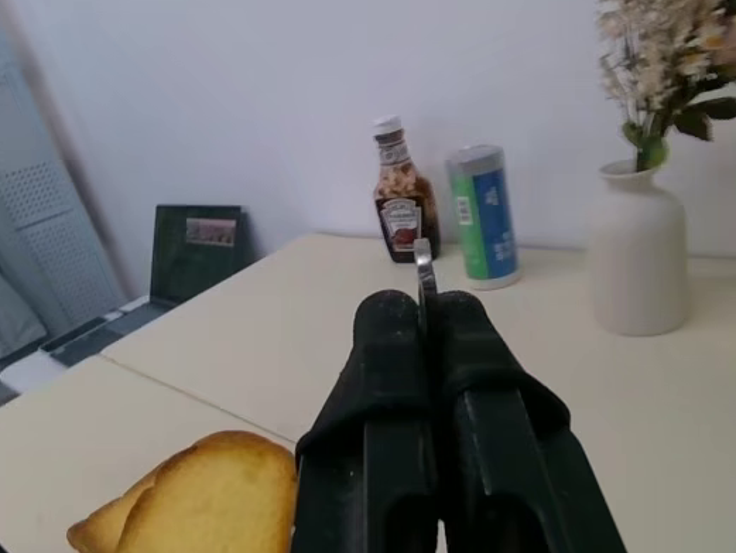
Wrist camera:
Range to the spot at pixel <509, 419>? 6.5cm.
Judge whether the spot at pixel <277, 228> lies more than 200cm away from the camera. nope
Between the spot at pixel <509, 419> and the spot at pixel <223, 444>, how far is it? Just about 38.3cm.
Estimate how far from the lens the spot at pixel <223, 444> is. 41.1cm.
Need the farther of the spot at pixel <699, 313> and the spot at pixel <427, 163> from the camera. the spot at pixel <427, 163>
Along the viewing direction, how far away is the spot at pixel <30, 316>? Its depth is about 141.0cm.
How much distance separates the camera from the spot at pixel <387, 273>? About 74.3cm.
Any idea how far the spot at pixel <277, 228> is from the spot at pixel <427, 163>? Approximately 39.0cm.
